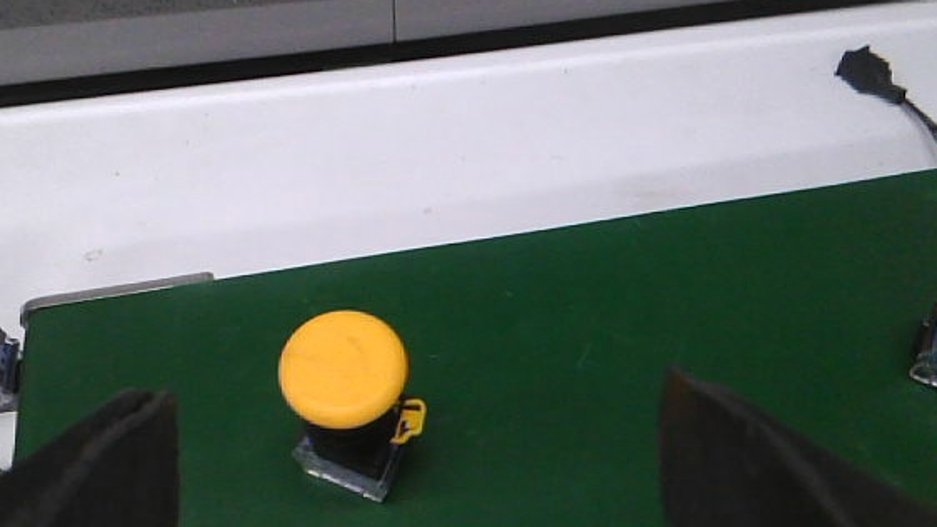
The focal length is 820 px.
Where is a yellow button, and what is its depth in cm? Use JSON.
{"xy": [344, 366], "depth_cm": 25.1}
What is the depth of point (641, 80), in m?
0.50
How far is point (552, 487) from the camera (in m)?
0.29
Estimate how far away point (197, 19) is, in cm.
46.7
